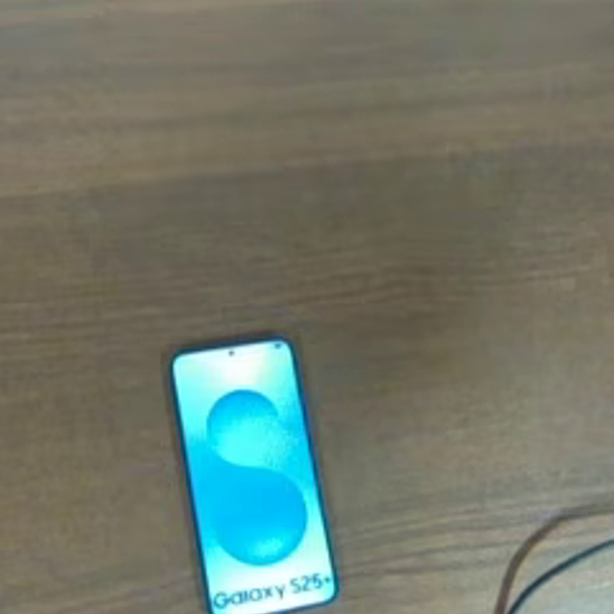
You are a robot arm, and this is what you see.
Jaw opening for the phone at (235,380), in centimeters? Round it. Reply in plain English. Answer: The estimated width of the phone at (235,380) is 7 centimeters.
